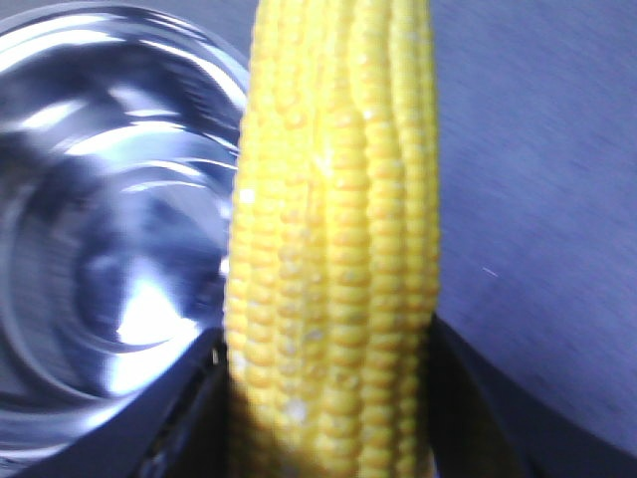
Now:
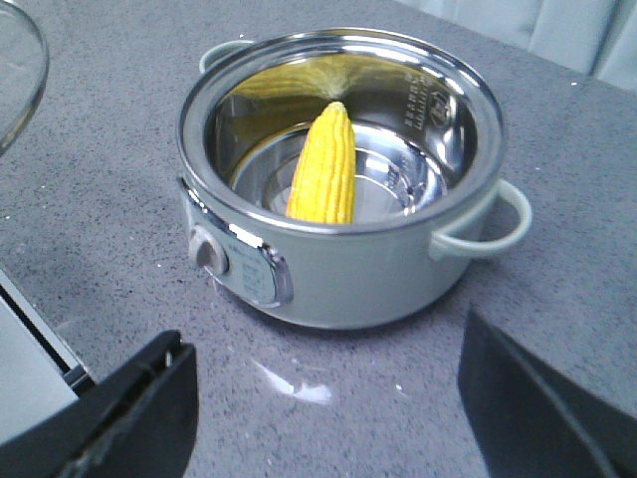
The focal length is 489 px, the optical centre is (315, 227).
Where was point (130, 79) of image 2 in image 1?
out of view
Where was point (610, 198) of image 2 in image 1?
[509, 158]
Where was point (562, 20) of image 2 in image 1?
out of view
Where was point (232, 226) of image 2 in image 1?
out of view
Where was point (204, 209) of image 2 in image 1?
out of view
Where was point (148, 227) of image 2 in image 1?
out of view
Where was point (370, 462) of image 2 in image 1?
out of view
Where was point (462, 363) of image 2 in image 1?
on the gripper
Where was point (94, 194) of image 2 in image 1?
out of view
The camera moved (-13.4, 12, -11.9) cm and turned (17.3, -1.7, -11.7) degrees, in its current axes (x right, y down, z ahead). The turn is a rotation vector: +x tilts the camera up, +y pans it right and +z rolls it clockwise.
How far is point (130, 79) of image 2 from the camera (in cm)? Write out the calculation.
Same point in image 1: out of view, so can't triangulate
Depth by eye ~ 63.2 cm
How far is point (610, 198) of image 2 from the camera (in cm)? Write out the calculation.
Same point in image 1: (509, 158)
Lens distortion: small
Without the rotation = (509, 158) rotated by (-17.3, 1.7, 11.7) degrees = (524, 350)
Disparity in y = 350 - 198 = 152 px
Pixels from centre = 350 - 227 = 123 px
Depth = (focal length * move down - pixels from centre * move ahead) / disparity = (489 * 12 - 123 * (-11.9)) / 152 = (5868 - (-1463.7)) / 152 = 7331.7 / 152 = 48.2 cm
